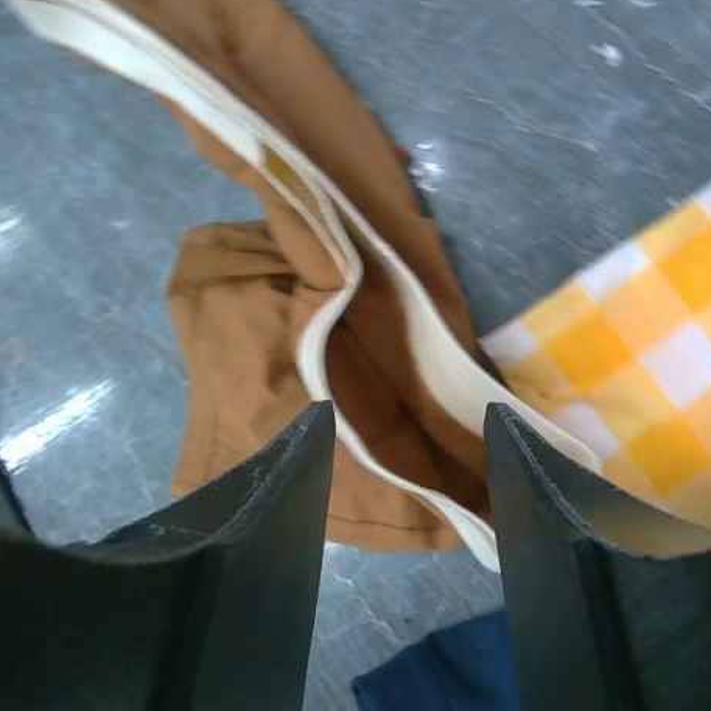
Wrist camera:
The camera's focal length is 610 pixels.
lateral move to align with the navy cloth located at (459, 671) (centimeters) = right by 2
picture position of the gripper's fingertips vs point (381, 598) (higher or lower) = higher
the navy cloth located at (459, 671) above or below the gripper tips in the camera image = below
